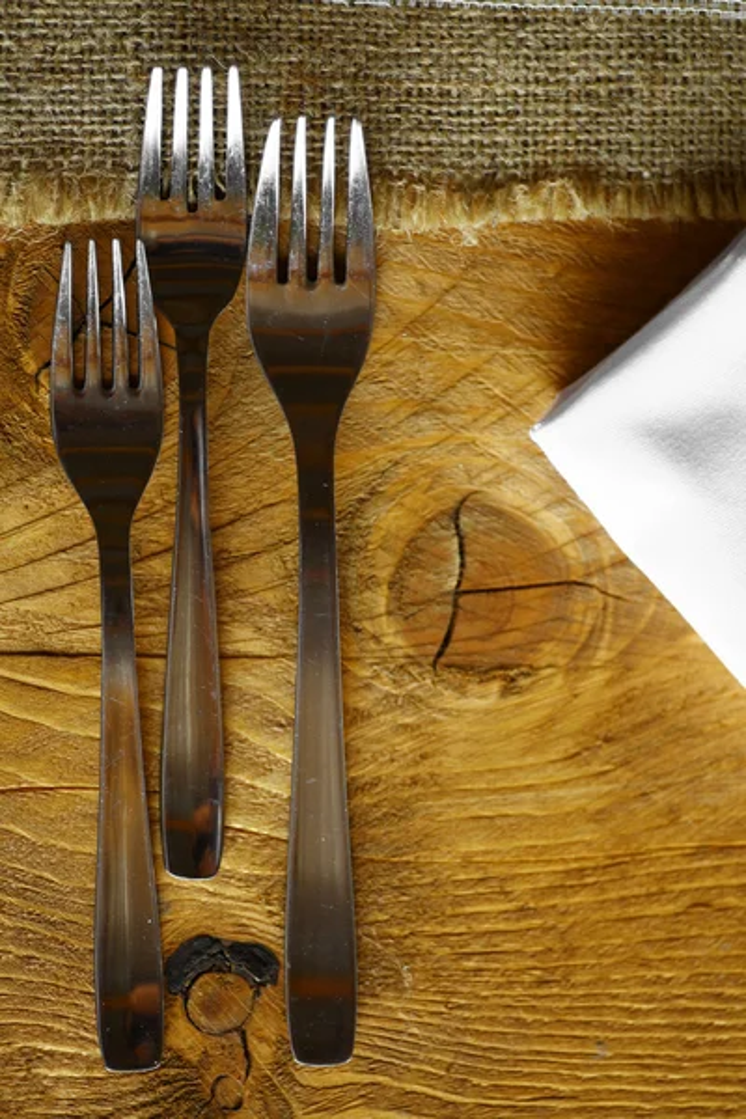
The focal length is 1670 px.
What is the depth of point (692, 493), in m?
0.351
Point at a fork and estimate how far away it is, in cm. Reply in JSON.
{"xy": [316, 401], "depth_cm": 35.9}
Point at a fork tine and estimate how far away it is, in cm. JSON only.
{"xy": [299, 209], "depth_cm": 35.7}
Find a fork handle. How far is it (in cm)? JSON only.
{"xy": [319, 799], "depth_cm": 35.4}
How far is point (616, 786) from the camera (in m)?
0.372
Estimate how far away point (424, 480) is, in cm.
37.1
